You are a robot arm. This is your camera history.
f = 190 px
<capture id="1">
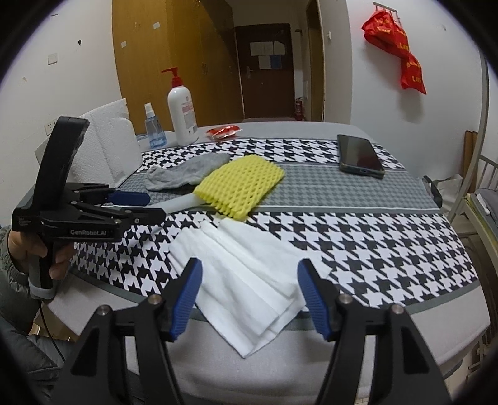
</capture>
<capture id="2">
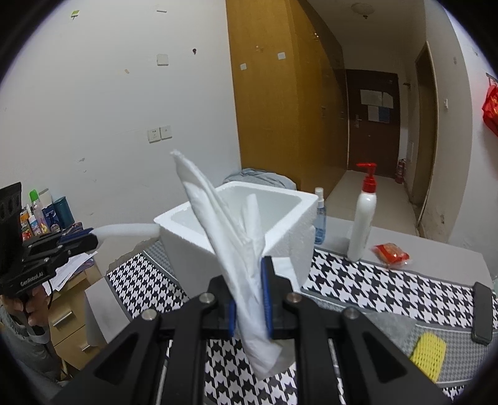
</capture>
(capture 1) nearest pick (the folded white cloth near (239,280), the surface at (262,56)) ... The folded white cloth near (239,280).
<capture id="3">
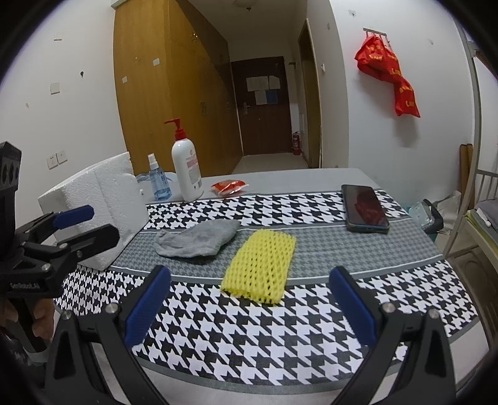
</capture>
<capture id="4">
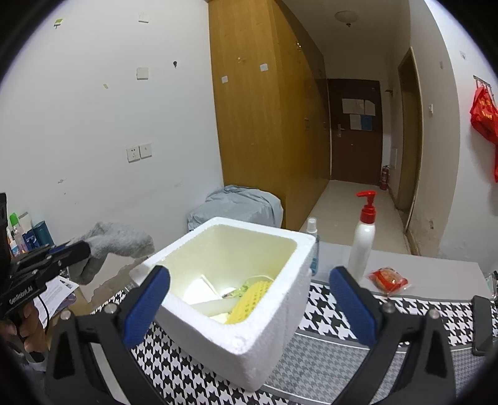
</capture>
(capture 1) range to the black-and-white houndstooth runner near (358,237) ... 0.168 m.
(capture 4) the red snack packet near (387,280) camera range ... 0.294 m.
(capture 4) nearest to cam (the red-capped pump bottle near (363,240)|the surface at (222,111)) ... The red-capped pump bottle near (363,240).
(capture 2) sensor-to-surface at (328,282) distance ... 0.316 m.
